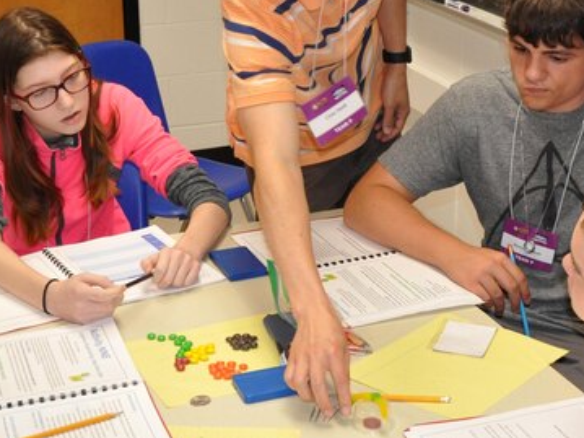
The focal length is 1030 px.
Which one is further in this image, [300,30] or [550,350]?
[300,30]

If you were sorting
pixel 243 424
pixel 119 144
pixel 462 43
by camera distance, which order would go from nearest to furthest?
pixel 243 424 → pixel 119 144 → pixel 462 43

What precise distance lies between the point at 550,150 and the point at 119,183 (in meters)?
1.22

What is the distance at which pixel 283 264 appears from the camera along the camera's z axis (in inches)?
67.5

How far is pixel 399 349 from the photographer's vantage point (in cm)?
171

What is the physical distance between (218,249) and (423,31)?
1657 millimetres

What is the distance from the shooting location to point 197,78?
4.61m

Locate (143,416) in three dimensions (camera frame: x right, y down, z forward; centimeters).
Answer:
(-22, 29, 152)

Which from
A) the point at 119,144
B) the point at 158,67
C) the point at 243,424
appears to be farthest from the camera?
the point at 158,67

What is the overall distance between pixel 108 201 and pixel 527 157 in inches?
39.3

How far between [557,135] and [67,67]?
105cm

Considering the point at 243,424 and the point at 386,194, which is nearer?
the point at 243,424

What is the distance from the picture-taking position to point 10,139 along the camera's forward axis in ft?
7.46

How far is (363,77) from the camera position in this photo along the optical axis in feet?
7.74

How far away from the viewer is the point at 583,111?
207cm

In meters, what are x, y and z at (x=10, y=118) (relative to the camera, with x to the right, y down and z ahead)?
(-0.62, -0.22, 2.26)

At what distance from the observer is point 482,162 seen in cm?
216

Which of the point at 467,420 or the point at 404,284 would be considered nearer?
the point at 467,420

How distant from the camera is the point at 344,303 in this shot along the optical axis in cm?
184

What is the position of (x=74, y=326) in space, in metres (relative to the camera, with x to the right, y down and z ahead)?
(-0.38, 0.19, 1.79)

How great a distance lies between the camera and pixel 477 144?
2160mm

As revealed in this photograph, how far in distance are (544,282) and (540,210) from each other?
0.15 meters

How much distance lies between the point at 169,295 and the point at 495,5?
160cm
